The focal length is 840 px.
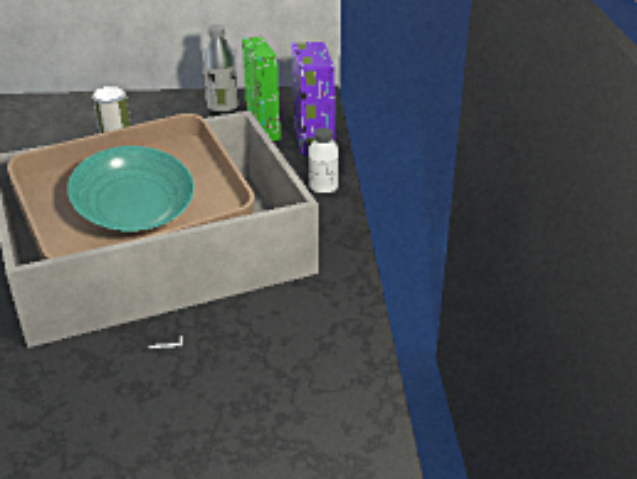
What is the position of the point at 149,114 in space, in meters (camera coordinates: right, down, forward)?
(-0.321, -0.238, 1.623)

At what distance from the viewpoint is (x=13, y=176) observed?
1.17 m

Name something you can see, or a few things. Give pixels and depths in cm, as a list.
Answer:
- box [312,92]: 142.5 cm
- bottle [220,75]: 155.9 cm
- bowl [132,188]: 122.1 cm

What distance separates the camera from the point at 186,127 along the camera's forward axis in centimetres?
130.7

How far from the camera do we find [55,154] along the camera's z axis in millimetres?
1229

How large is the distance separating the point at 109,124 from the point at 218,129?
0.18 meters

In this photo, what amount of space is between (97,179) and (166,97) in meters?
0.51

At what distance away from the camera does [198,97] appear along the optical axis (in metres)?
1.68

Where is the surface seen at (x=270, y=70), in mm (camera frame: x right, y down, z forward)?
(-83, -293, 1458)

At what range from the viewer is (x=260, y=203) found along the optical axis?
1.36m

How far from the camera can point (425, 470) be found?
1.93 meters

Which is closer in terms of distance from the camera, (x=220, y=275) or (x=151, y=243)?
(x=151, y=243)

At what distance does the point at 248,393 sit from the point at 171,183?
356 millimetres

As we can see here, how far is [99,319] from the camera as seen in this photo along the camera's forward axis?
44.08 inches

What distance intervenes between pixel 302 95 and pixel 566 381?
0.64 meters

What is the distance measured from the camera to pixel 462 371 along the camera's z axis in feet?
6.26
